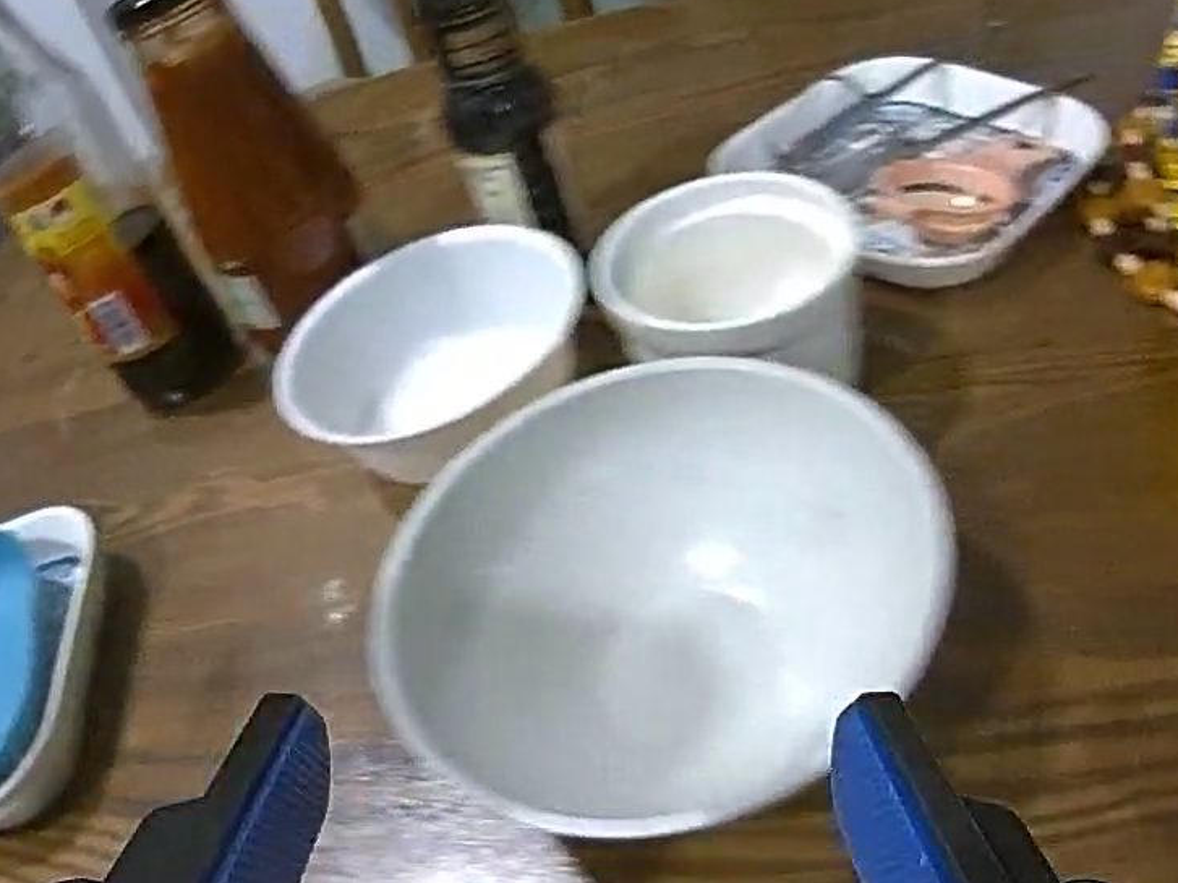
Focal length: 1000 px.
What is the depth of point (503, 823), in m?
0.261
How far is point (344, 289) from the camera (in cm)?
38.4
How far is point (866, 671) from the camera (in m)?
0.226
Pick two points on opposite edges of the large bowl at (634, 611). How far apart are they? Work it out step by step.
Actual span ≈ 14.2 cm
Edges: (394, 733), (930, 465)
Span in the image = √((930 − 394)² + (733 − 465)²) = 599 px
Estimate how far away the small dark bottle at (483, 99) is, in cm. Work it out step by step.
Actual span ≈ 4.1 cm
Edges: (445, 109), (550, 83)
Span in the image = √((550 − 445)² + (109 − 83)²) = 108 px
Distance from the camera = focal length × actual span ÷ span in the image = 1000 × 4.1 ÷ 108 = 38.0 cm
